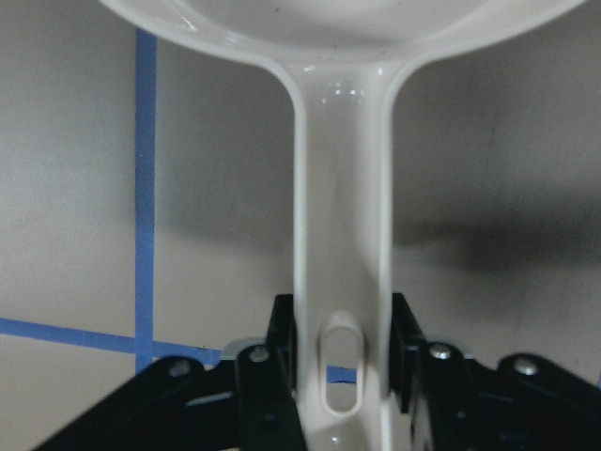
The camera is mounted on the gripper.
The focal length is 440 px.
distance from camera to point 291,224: 20.9cm
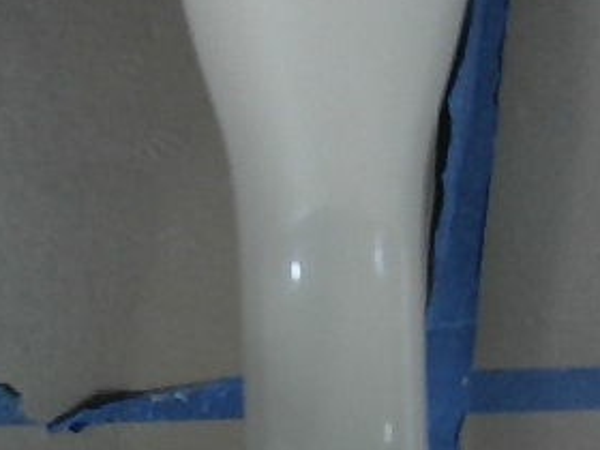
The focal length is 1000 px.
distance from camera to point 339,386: 12.3cm
